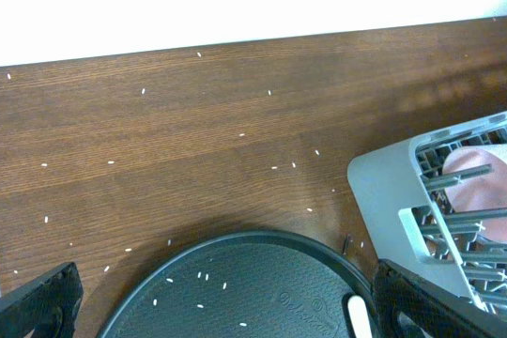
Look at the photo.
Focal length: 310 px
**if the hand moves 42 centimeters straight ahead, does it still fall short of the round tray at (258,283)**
Nope.

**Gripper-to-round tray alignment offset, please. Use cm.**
3.4 to the right / 19.6 down

